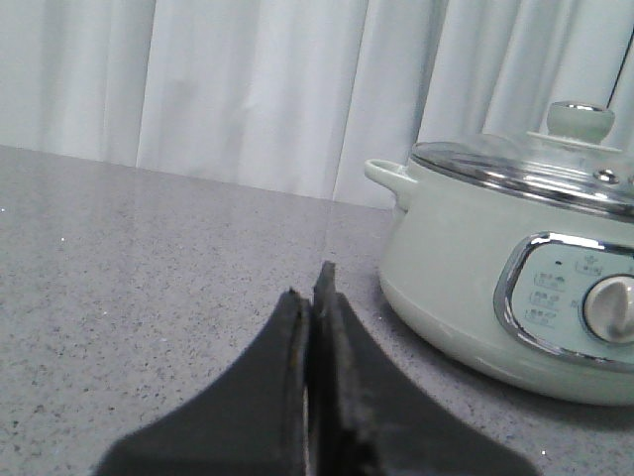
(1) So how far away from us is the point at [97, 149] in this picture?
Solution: It's roughly 77.5 centimeters from the lens.
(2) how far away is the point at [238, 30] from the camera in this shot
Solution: Estimated at 72.4 centimeters.
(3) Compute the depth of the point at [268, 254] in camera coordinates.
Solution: 50.5 centimeters or so.
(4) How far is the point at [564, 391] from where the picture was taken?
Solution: 30.7 centimeters from the camera.
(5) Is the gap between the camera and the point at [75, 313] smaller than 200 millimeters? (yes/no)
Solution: no
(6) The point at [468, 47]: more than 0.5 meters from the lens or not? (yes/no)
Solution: yes
